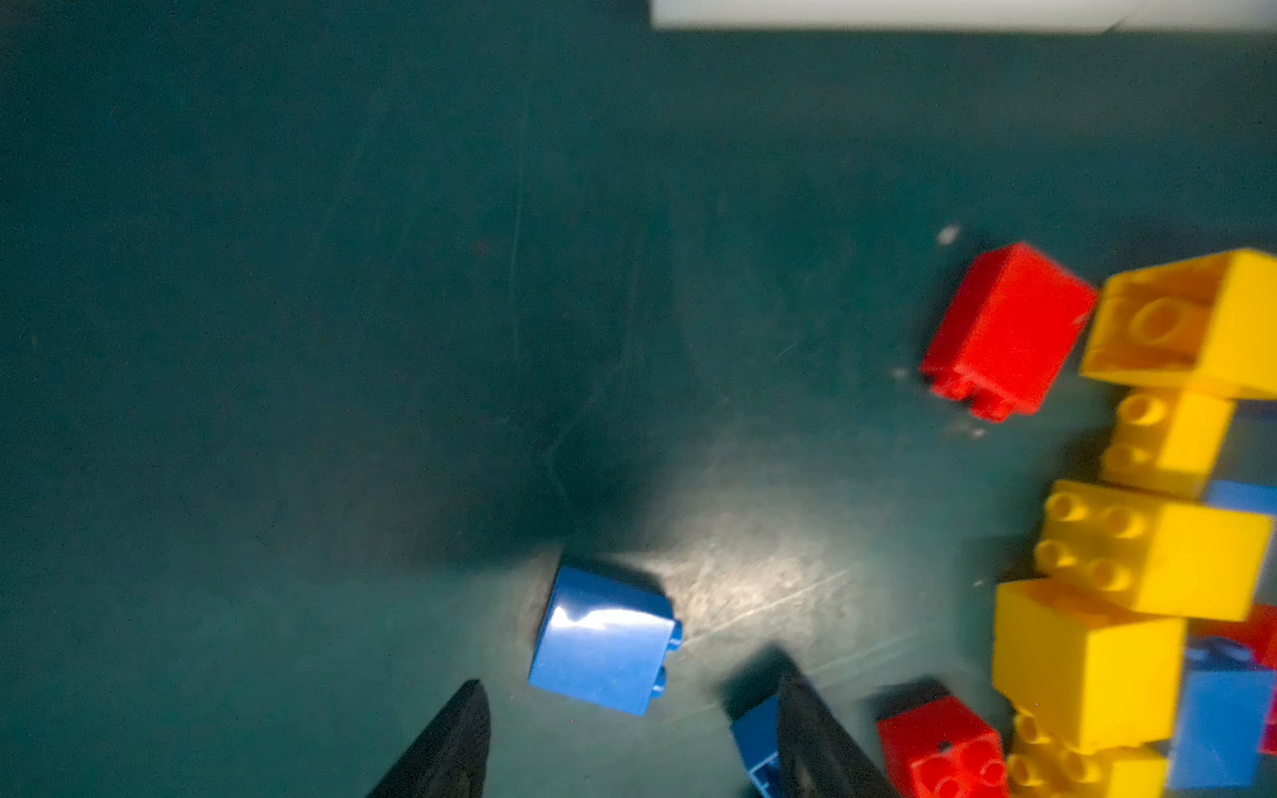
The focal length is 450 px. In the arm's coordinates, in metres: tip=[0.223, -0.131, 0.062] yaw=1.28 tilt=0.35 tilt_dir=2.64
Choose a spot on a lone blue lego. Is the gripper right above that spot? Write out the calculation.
Lone blue lego: pixel (604, 639)
Spot straight below the gripper: (615, 573)
Gap right in the picture ≈ -0.004 m
Gap up in the picture ≈ -0.016 m
Picture right, in the arm's axes = (cos(yaw), sin(yaw)) = (cos(1.28), sin(1.28)) = (0.287, 0.958)
Picture up, in the arm's axes = (-sin(yaw), cos(yaw)) = (-0.958, 0.287)
Move = gap right * picture right + gap up * picture up = -0.004 * (0.287, 0.958) + (-0.016) * (-0.958, 0.287) = (0.014, -0.008) m
Target = tip + move = (0.223, -0.131) + (0.014, -0.008) = (0.237, -0.139) m
Distance to move = sqrt(0.014^2 + (-0.008)^2) = 0.016 m
Lined up (within 0.02 m)? 0.016 < 0.02, so yes
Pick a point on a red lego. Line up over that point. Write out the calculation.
Red lego: pixel (1005, 331)
Spot straight below the gripper: (615, 573)
Gap right in the picture ≈ 0.118 m
Gap up in the picture ≈ 0.072 m
Picture right, in the arm's axes = (cos(yaw), sin(yaw)) = (cos(1.28), sin(1.28)) = (0.287, 0.958)
Picture up, in the arm's axes = (-sin(yaw), cos(yaw)) = (-0.958, 0.287)
Move = gap right * picture right + gap up * picture up = 0.118 * (0.287, 0.958) + 0.072 * (-0.958, 0.287) = (-0.035, 0.134) m
Target = tip + move = (0.223, -0.131) + (-0.035, 0.134) = (0.188, 0.003) m
Distance to move = sqrt((-0.035)^2 + 0.134^2) = 0.138 m
Lined up already (within 0.02 m)? 0.138 >= 0.02, so no
